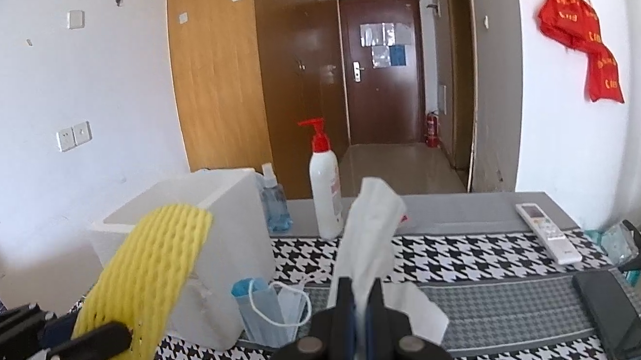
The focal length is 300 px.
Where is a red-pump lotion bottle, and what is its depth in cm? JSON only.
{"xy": [324, 190], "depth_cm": 46.4}
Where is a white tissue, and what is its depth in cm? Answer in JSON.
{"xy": [368, 219], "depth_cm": 14.0}
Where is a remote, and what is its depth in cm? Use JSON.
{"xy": [546, 231], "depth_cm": 42.4}
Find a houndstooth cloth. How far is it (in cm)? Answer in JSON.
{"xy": [479, 258], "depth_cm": 41.7}
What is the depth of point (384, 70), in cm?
352.8
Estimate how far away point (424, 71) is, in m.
3.475
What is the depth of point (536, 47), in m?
1.030
